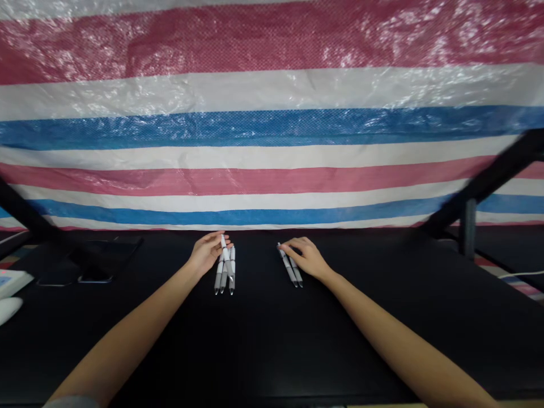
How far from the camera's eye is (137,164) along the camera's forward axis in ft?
1.028

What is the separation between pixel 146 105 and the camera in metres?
0.235

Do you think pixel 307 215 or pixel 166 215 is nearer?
pixel 166 215

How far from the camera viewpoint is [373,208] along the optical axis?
1.698 ft

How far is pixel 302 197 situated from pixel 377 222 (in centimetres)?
29.4

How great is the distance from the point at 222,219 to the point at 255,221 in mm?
82

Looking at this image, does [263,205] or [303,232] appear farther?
[303,232]

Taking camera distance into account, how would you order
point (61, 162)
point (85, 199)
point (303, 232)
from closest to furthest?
point (61, 162) → point (85, 199) → point (303, 232)

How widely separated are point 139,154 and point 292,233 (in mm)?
476

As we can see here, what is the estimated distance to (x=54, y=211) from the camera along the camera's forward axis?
37.6 centimetres

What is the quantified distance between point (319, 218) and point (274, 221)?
0.113 meters

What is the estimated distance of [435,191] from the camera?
54.4 cm

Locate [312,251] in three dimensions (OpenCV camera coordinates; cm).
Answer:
(8.2, 13.6, 41.1)

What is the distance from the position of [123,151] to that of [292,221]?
0.429 m

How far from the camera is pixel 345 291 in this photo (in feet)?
1.128

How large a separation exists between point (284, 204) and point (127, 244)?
17.13 inches

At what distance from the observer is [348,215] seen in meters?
0.506

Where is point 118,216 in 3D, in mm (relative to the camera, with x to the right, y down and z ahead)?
(-390, 42, 387)

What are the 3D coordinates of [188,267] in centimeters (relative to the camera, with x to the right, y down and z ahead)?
(-16.6, 17.1, 33.2)

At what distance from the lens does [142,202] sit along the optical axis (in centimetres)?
34.7

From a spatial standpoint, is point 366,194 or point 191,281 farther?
point 366,194

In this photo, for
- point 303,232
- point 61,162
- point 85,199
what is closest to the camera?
point 61,162

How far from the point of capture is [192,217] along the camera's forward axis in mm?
412
